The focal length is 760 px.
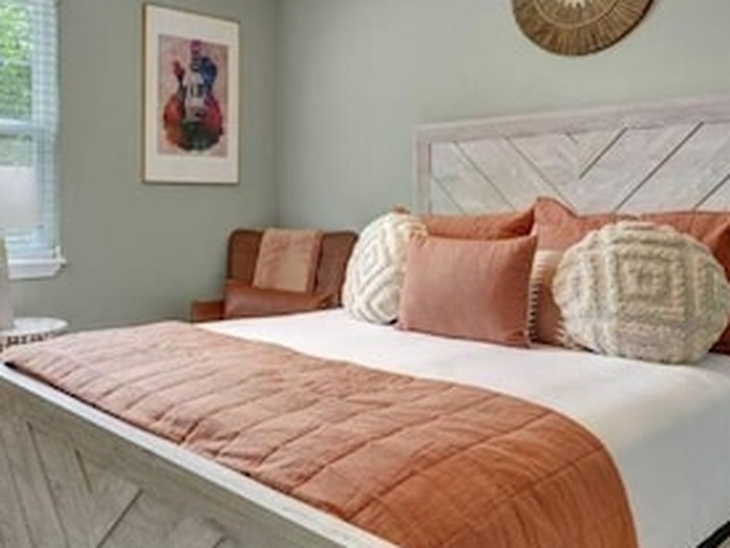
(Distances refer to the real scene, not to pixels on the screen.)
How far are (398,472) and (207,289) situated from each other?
319 cm

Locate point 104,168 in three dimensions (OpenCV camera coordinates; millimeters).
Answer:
(-1363, -552, 3783)

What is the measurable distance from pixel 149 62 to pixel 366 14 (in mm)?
1218

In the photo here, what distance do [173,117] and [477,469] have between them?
3.20 metres

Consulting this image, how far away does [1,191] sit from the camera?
9.73 ft

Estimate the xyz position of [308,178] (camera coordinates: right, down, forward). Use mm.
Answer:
(-359, -576, 4511)

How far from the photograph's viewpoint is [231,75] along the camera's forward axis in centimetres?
435

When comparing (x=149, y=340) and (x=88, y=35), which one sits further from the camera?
(x=88, y=35)

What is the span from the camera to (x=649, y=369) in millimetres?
2226

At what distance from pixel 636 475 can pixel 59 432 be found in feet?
4.12

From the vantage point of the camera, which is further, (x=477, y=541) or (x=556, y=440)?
(x=556, y=440)

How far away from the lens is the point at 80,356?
2125 mm

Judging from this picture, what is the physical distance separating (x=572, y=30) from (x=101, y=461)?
269cm

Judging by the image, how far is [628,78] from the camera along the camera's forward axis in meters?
3.25

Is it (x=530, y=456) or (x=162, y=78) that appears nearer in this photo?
(x=530, y=456)

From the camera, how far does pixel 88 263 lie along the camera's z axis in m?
3.77

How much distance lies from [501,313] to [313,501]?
4.60ft

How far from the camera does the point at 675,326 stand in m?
2.32

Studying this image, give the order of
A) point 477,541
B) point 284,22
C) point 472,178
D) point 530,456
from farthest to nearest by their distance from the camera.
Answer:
point 284,22 > point 472,178 > point 530,456 > point 477,541

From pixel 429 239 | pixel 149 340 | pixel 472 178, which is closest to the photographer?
pixel 149 340

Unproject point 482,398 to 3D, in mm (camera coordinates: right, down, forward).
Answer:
(250, 272, 1779)

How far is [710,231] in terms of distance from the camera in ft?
8.71

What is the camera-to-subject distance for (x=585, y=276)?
2462 millimetres
